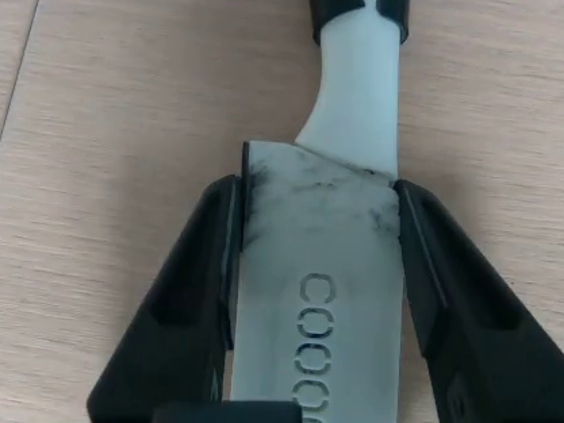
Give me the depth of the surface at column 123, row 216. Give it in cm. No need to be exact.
about 14 centimetres
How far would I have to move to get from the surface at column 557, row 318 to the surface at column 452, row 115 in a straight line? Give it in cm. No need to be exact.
about 7 centimetres
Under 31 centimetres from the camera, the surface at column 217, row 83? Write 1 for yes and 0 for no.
1
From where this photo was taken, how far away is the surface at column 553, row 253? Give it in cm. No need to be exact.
about 14 centimetres
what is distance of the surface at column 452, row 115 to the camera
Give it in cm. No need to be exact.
about 15 centimetres
